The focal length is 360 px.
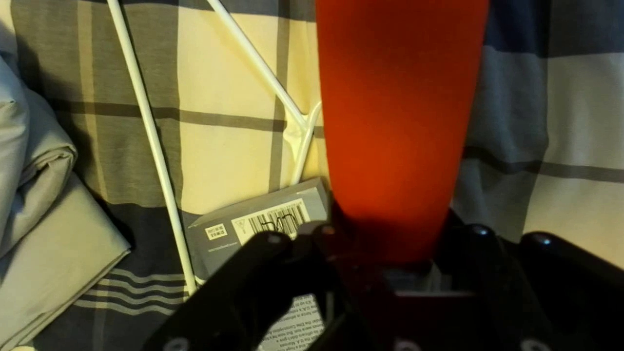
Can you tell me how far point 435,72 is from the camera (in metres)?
0.110

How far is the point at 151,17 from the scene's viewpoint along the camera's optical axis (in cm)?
27.3

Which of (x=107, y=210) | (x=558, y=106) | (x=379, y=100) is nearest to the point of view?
(x=379, y=100)

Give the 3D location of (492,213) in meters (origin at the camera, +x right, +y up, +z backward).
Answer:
(0.138, -0.028, -0.277)

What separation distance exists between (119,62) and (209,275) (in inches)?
7.13

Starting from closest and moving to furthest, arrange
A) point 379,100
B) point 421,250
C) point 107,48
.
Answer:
point 379,100
point 421,250
point 107,48

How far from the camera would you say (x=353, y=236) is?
0.144 m

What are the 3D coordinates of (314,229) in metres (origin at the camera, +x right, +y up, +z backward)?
(0.000, -0.019, -0.127)

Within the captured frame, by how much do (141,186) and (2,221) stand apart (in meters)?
0.097

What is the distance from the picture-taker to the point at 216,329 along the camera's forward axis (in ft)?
0.270

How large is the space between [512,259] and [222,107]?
0.233 metres

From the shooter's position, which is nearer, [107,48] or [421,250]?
[421,250]

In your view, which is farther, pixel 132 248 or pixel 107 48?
pixel 132 248

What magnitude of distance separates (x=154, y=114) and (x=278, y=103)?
0.101m

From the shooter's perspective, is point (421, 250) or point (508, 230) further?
point (508, 230)

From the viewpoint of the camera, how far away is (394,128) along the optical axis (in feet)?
0.392

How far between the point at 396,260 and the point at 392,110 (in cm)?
6.3

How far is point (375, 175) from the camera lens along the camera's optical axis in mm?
129

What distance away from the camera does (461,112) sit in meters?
0.116

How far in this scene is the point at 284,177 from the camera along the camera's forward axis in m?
0.289

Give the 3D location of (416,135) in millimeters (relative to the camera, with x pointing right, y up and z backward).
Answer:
(34, 14, -119)

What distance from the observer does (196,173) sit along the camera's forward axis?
0.966ft

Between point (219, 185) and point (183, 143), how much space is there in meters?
0.045
